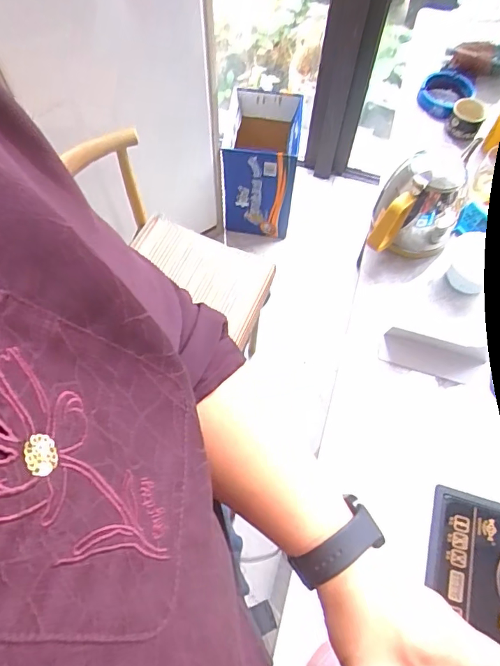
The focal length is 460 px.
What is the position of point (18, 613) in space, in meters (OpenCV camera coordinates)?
(-0.062, 0.075, 0.124)

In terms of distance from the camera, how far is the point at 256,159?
1381 millimetres

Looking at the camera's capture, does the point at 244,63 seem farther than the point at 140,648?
Yes

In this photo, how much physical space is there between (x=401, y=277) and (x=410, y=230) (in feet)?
0.251

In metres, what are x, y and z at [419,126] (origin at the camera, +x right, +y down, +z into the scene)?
(0.619, -0.755, 1.692)

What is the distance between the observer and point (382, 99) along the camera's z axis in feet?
5.371

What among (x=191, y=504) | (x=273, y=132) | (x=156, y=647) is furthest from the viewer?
(x=273, y=132)

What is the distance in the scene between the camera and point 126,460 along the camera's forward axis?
16.5cm

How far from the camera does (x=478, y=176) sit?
0.793 meters

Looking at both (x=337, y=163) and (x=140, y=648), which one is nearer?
(x=140, y=648)

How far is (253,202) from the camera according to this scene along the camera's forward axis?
1528mm

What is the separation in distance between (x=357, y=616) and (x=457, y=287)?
550 millimetres

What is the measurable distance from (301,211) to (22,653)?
1953 millimetres

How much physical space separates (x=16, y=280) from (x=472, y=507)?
61.7 cm

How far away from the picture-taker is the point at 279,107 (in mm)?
1503

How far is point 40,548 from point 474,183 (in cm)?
86.3

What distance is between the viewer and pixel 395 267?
2.478ft

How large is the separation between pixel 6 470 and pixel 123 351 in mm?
60

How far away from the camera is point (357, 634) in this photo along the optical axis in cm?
27.7

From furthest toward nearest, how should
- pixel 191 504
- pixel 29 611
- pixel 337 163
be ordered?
1. pixel 337 163
2. pixel 191 504
3. pixel 29 611

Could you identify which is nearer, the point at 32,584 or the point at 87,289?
the point at 32,584

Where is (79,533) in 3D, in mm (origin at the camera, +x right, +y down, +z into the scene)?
(-52, 61, 141)

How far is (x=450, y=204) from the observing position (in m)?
0.716
